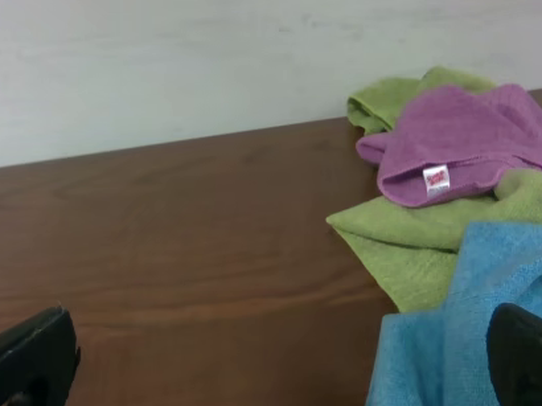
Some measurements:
Prompt: How much more forward travel do the fingers need to be level with the purple cloth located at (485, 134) in cm? Round it. Digits only.
Response: 30

Prompt: fingertips to the white tag, forward component along the tool axis only in cm? Round it. Digits only.
Response: 26

Prompt: Does the end effector need a leftward or rightward shift to align with the purple cloth?
Response: right

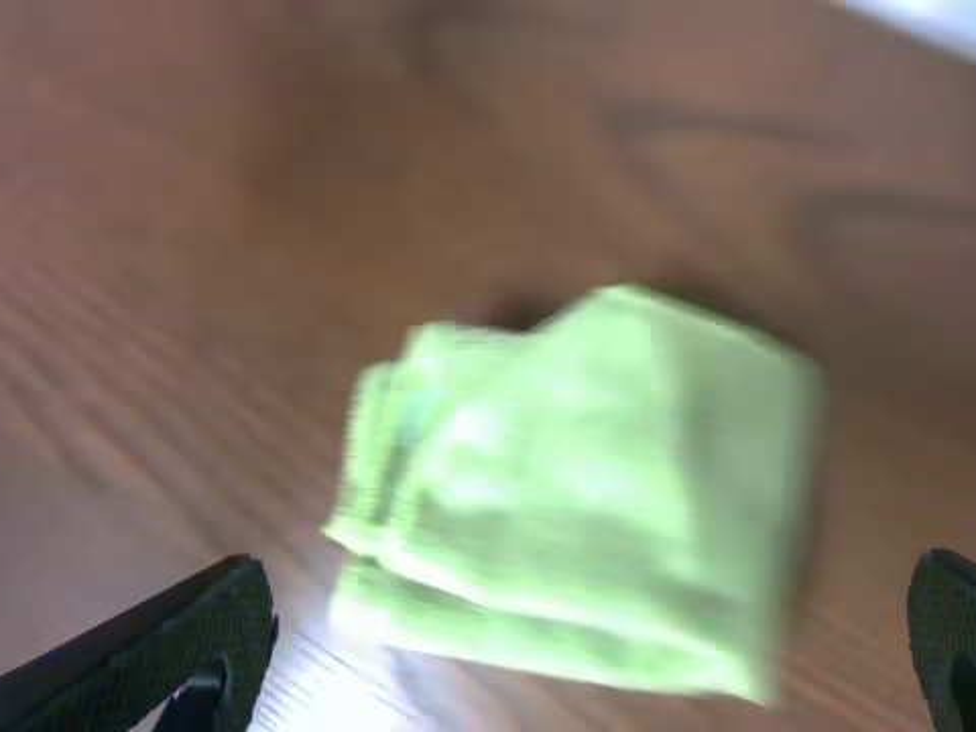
Prompt: How much more forward travel do the fingers need to be level with the fabric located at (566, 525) in cm? Round it. Digits only.
Response: 10

